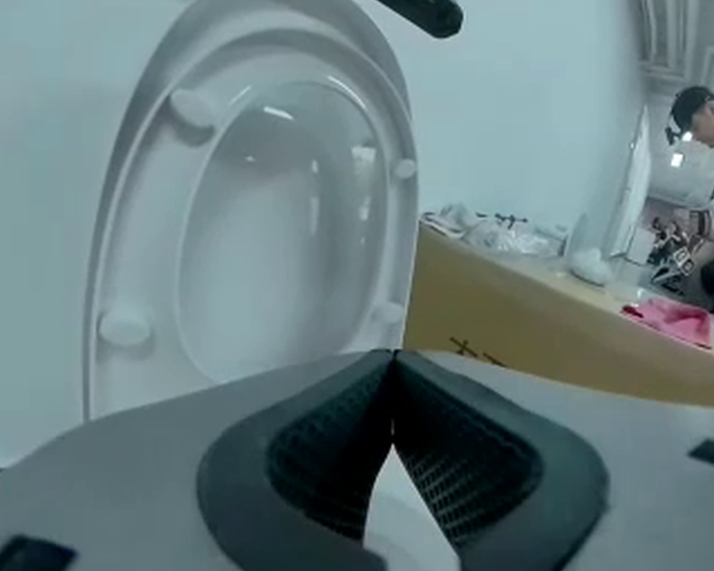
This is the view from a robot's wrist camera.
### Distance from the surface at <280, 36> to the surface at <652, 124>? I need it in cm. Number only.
523.5

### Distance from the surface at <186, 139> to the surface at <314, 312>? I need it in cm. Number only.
27.5

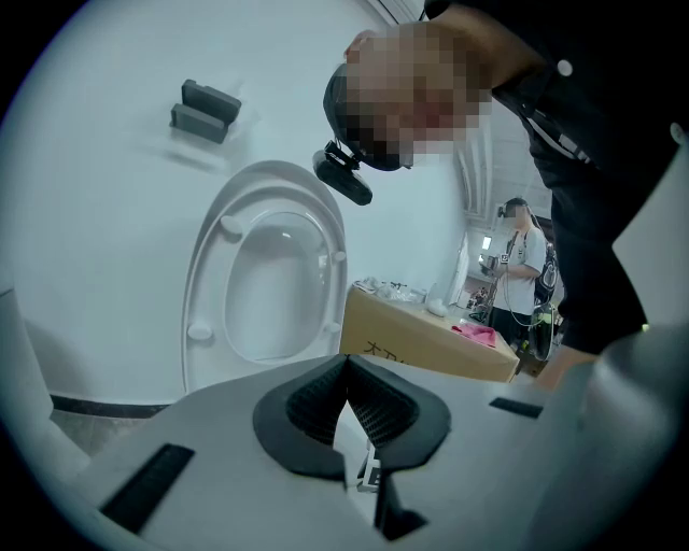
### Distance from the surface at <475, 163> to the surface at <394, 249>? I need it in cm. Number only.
249.3

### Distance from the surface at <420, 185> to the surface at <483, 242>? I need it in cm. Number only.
422.1

